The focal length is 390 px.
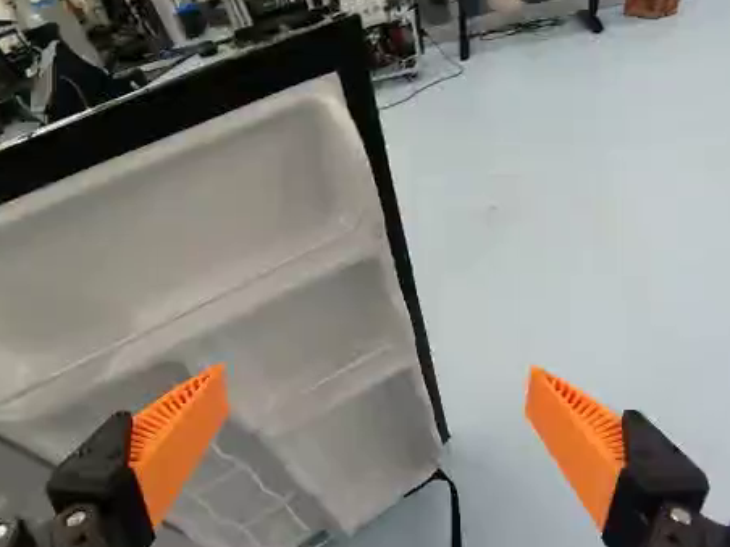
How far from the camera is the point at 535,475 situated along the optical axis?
0.749 meters

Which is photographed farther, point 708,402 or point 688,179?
point 688,179

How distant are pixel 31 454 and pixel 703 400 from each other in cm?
112.0

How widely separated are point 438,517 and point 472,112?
2.024 m

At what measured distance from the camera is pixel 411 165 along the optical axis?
1.872 metres

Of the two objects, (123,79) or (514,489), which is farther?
(123,79)

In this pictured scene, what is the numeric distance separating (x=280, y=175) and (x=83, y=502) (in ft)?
0.900

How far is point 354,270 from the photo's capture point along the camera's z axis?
15.92 inches

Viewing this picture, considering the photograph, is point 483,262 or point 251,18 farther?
point 251,18

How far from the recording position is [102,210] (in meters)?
0.302

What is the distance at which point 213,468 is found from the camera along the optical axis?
1.526ft

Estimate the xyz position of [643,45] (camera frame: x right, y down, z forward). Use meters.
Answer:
(1.684, -1.374, 2.298)

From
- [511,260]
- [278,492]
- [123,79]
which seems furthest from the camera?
[123,79]

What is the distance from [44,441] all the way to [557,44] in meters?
3.309

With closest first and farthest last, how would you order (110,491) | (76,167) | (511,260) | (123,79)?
(110,491) → (76,167) → (511,260) → (123,79)

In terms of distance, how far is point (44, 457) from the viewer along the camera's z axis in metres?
0.352

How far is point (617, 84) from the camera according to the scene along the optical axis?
6.518ft

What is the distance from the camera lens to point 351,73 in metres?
0.319

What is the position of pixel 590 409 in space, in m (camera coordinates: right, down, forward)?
(0.087, 0.052, 0.143)

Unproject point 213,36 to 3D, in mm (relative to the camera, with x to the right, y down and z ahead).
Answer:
(-2318, -3651, 6174)

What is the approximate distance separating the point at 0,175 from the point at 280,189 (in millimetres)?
189

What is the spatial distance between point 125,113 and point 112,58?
768.3 cm

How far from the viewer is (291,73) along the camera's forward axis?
30.2 cm
